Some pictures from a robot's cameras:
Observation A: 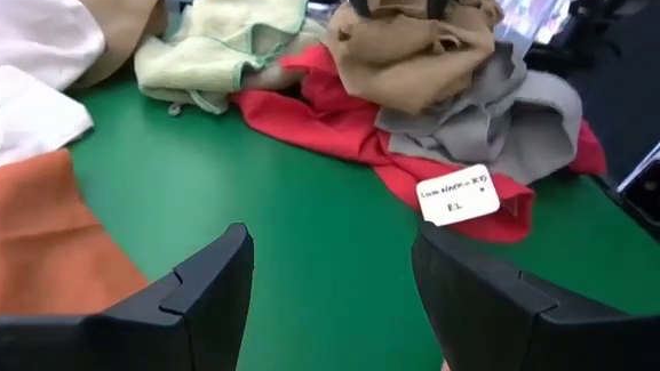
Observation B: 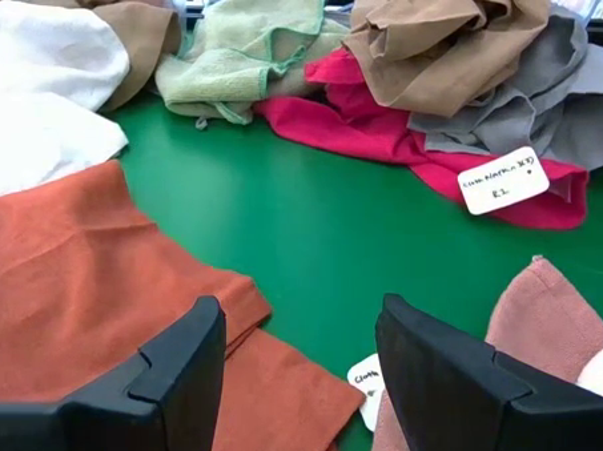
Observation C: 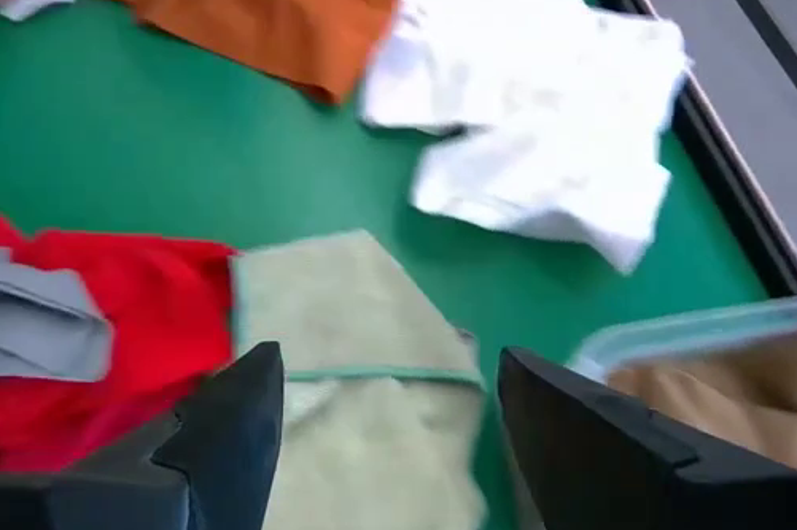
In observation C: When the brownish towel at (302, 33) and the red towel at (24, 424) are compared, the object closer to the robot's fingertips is the red towel.
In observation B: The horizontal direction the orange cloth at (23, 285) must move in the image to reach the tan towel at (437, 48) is right.
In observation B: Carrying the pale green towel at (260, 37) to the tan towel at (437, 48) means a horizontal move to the right in the frame.
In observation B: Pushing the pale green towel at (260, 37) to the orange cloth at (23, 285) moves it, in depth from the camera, closer
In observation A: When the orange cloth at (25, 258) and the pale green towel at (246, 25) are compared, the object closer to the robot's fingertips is the orange cloth.
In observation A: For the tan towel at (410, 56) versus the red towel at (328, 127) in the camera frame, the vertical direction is up.
